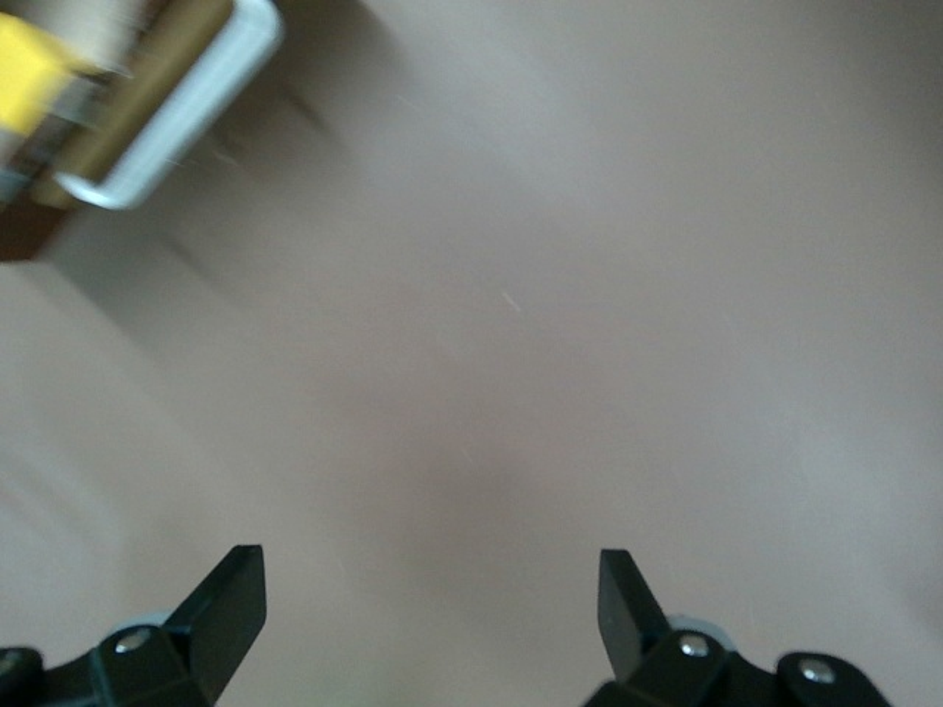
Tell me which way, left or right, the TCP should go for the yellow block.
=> The yellow block lies to the gripper's left.
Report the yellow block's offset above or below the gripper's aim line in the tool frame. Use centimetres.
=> In the end effector frame, the vertical misalignment between the approach axis and the yellow block is 20.8 cm up.
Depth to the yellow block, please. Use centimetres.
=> The camera is separated from the yellow block by 32.6 cm.
